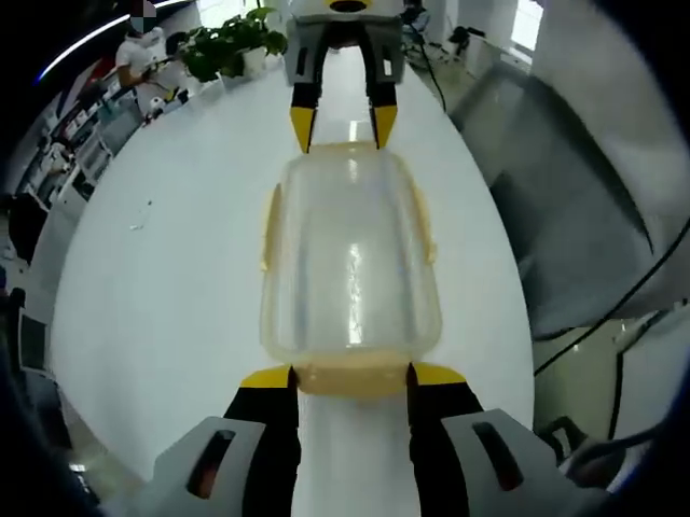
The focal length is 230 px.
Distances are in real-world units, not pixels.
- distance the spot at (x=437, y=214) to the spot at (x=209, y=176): 36 cm
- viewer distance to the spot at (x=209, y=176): 32 cm
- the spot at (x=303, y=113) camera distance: 17 cm
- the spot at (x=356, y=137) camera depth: 33 cm
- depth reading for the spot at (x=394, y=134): 34 cm
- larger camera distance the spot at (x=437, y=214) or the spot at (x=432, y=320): The spot at (x=437, y=214)
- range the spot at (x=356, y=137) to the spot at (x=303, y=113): 19 cm
